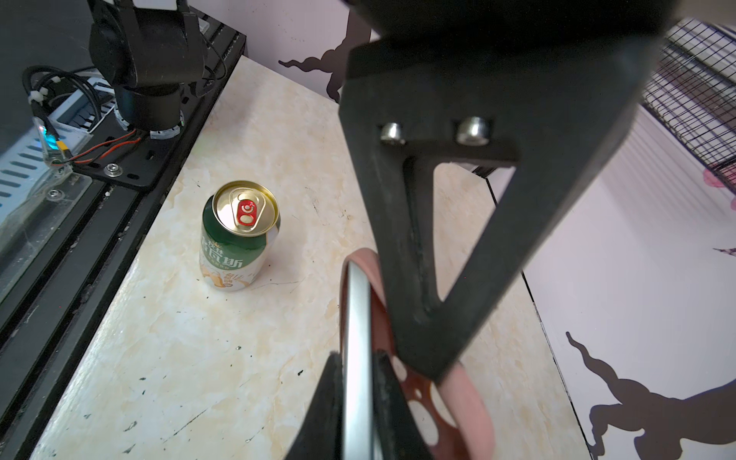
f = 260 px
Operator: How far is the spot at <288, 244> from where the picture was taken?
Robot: Somewhere near 35.6 centimeters.
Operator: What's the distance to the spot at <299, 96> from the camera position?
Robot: Roughly 53.4 centimeters.
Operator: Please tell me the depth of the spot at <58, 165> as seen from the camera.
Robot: I'd say 25.8 centimeters.
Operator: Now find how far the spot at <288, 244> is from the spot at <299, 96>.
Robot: roughly 32.5 centimeters
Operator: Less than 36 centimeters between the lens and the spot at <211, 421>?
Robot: Yes
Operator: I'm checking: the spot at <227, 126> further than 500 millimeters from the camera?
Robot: No
